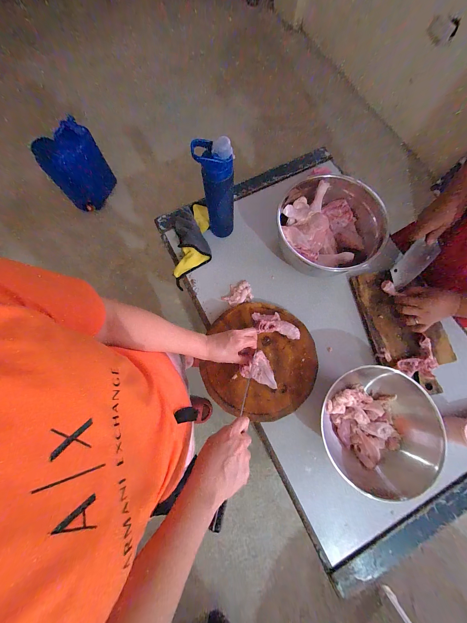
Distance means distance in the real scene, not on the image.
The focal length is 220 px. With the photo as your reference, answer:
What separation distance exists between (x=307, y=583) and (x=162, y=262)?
5.751ft

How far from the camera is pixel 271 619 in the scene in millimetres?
930

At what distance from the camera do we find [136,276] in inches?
54.36

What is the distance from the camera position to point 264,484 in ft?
3.529

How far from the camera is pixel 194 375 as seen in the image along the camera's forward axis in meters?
1.182

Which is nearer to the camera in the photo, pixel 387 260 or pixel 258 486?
pixel 387 260

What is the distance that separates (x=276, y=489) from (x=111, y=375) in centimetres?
119.7

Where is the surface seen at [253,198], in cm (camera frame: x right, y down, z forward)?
(6.1, -34.3, 66.9)

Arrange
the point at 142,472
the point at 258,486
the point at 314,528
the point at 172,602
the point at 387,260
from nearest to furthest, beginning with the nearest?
the point at 142,472 → the point at 172,602 → the point at 314,528 → the point at 387,260 → the point at 258,486

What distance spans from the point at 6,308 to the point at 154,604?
37.3 centimetres

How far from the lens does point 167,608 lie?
262 millimetres

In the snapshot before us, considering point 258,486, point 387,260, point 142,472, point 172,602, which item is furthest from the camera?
point 258,486

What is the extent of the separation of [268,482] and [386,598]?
0.601 meters

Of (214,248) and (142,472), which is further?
(214,248)

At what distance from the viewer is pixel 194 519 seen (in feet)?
1.014

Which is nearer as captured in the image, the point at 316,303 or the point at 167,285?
the point at 316,303

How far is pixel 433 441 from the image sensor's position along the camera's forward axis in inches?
14.62

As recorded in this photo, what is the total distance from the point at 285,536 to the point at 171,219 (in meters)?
1.438

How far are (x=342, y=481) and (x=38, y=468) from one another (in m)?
0.567

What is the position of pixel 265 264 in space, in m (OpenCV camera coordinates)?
(0.094, -0.134, 0.631)

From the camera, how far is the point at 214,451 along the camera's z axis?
0.354 metres

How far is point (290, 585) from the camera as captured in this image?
96.8cm

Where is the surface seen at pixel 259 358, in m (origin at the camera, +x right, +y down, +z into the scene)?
(0.062, 0.113, 0.530)
